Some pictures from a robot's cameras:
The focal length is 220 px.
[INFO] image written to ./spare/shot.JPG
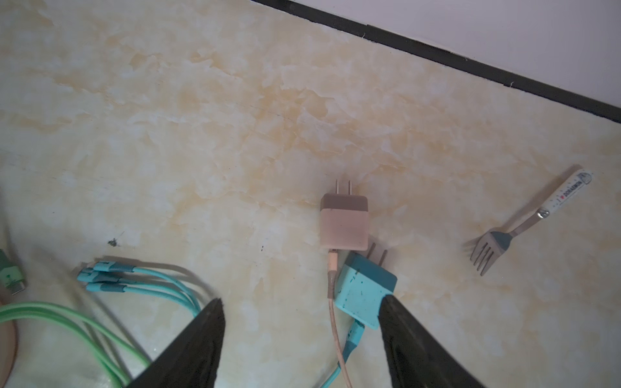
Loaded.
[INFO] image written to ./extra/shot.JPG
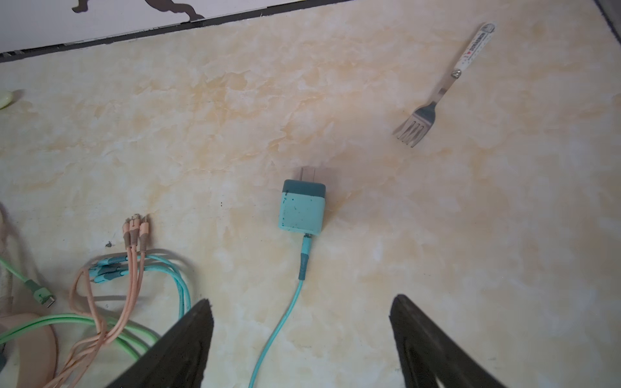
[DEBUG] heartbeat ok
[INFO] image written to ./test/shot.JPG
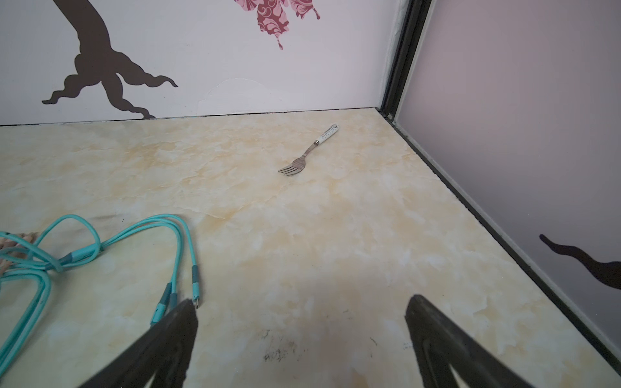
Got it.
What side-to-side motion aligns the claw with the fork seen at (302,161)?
Just about 0.006 m to the right.
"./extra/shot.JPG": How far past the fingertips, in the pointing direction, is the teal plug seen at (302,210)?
Roughly 0.107 m.
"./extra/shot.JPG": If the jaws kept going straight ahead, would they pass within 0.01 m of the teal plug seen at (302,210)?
Nope.
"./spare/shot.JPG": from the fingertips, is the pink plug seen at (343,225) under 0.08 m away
Nope.
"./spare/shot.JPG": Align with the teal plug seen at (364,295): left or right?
Easy: right.
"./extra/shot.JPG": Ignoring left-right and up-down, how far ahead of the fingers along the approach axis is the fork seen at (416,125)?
About 0.173 m along the axis.
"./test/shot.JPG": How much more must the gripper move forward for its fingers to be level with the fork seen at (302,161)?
0.266 m forward.
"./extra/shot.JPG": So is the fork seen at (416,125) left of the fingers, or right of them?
Right.
